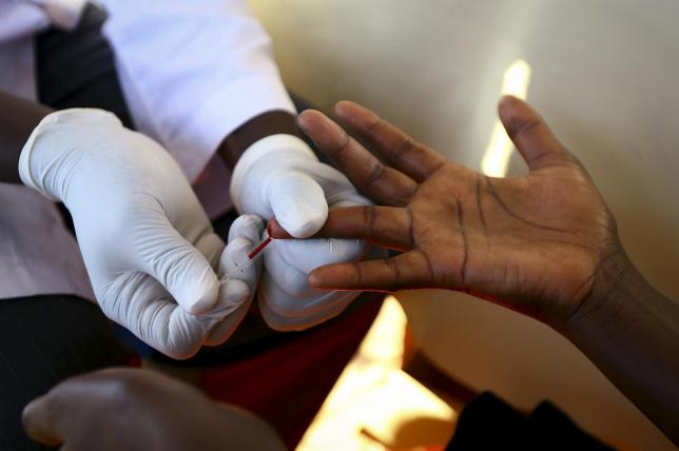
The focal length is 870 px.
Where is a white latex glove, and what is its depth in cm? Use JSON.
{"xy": [141, 231], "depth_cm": 47.3}
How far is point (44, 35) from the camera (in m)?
0.652
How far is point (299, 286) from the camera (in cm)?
49.1
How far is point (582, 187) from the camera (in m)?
0.514
